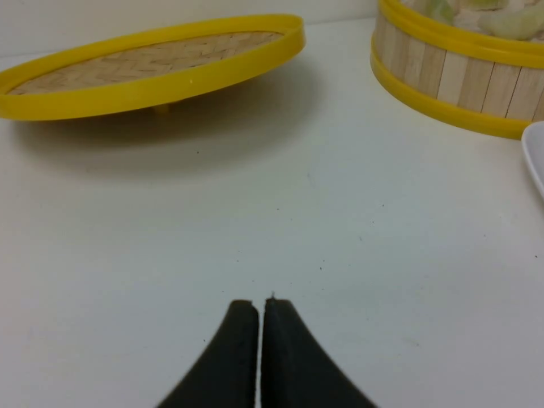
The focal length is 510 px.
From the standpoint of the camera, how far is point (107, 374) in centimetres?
24.9

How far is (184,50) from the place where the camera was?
50.2 cm

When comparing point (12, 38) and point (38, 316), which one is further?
point (12, 38)

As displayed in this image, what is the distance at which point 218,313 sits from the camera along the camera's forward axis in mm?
278

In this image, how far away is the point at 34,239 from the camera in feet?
1.06

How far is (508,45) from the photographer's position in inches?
14.24

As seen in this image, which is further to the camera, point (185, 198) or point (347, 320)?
point (185, 198)

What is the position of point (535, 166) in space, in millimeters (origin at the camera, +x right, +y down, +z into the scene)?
(173, -25, 347)

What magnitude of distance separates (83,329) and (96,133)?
0.650 ft

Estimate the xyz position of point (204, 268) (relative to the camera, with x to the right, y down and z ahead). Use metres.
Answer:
(-0.040, 0.038, 0.303)

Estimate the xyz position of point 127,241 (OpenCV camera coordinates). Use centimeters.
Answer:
(-9.2, 2.4, 32.0)

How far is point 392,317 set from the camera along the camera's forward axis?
0.28 metres

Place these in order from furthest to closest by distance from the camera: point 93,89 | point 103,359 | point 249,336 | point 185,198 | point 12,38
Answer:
point 12,38 → point 185,198 → point 93,89 → point 103,359 → point 249,336

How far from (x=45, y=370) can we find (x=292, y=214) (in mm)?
172

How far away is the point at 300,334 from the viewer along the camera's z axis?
0.10 meters

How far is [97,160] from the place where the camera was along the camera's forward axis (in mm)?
388

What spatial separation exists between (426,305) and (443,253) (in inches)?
1.71

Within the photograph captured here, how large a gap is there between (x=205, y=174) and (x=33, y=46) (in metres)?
0.30

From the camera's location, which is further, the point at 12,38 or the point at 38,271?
the point at 12,38

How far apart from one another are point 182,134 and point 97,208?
10.2 centimetres

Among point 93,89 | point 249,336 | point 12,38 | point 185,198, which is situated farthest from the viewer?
point 12,38

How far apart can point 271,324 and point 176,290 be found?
198 millimetres

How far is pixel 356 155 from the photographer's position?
390 mm
